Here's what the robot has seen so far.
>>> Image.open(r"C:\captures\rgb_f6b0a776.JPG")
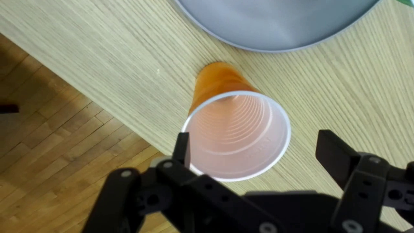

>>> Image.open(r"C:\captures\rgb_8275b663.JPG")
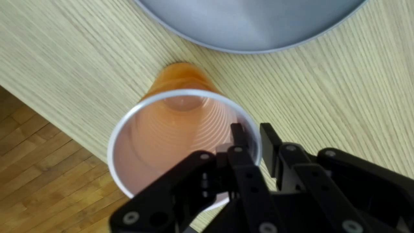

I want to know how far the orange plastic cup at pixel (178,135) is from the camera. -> It's roughly 23.2 cm from the lens.
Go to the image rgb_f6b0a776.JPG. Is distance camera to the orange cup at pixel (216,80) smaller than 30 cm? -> yes
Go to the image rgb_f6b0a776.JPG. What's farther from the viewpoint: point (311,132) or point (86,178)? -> I think point (86,178).
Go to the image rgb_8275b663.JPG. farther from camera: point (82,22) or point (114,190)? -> Point (114,190) is more distant.
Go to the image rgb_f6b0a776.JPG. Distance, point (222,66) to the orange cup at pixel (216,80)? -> About 5.4 cm, straight-line.
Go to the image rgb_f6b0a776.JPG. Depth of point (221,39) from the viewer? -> Around 25.7 cm.
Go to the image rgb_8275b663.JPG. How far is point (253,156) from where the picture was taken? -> Its depth is about 15.2 cm.
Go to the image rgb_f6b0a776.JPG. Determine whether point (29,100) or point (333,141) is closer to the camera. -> Point (333,141) is the nearer one.
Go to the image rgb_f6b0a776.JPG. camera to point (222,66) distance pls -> It's 26.7 cm away.
